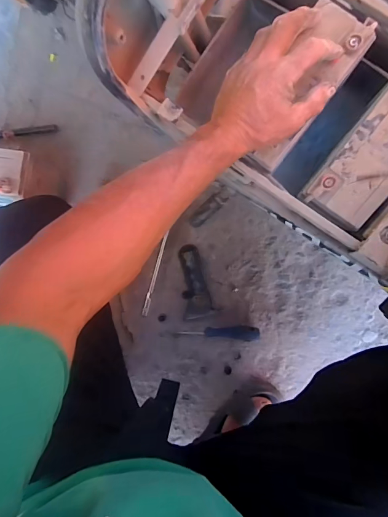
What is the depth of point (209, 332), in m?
0.683
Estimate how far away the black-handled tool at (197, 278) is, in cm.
69.1
